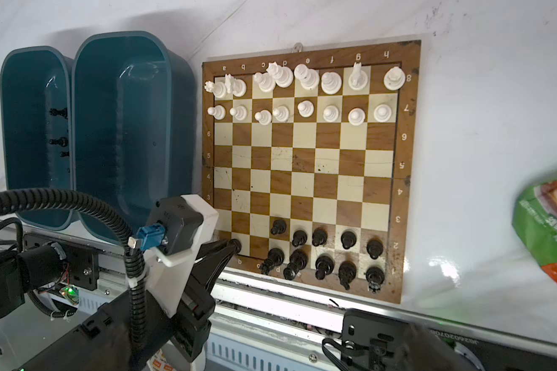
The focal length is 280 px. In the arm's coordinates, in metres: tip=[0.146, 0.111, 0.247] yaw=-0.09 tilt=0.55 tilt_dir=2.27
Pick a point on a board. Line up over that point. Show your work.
Board: at (306, 166)
Spot straight below the gripper: (345, 210)
Gap right in the picture ≈ -0.042 m
Gap up in the picture ≈ 0.042 m
Picture right, in the arm's axes = (cos(yaw), sin(yaw)) = (cos(-0.09), sin(-0.09)) = (0.996, -0.090)
Picture up, in the arm's axes = (-sin(yaw), cos(yaw)) = (0.090, 0.996)
Move = gap right × picture right + gap up × picture up = -0.042 × (0.996, -0.090) + 0.042 × (0.090, 0.996) = (-0.038, 0.046) m
Goal = tip + move = (0.146, 0.111) + (-0.038, 0.046) = (0.108, 0.157) m
Length of the move = √((-0.038)² + 0.046²) = 0.060 m
Lined up before moving (within 0.02 m)? 0.060 ≥ 0.02, so no
